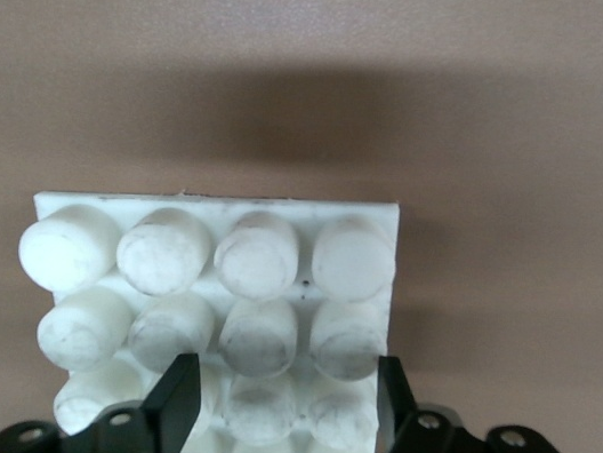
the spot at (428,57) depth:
13.9cm.
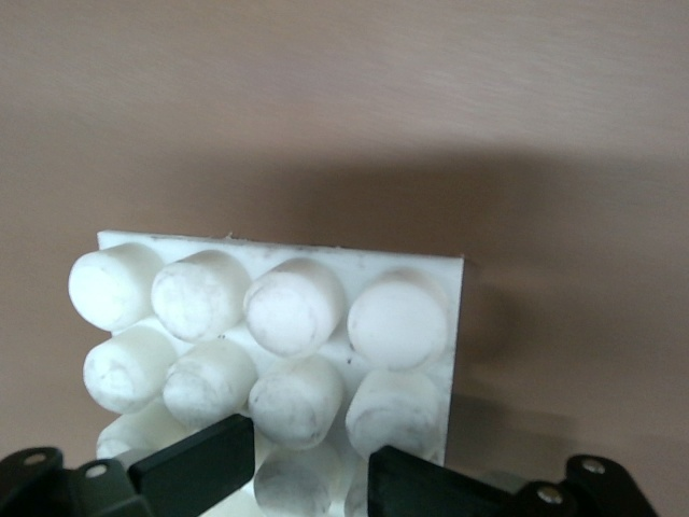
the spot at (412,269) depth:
12.1cm.
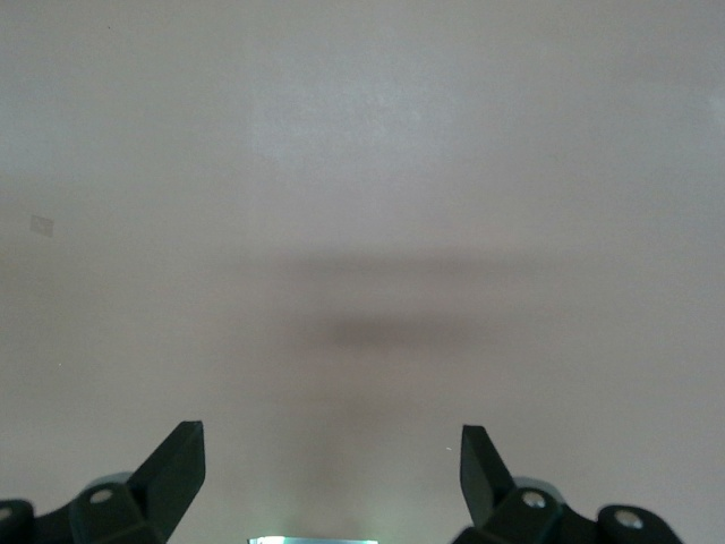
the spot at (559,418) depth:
60.2cm.
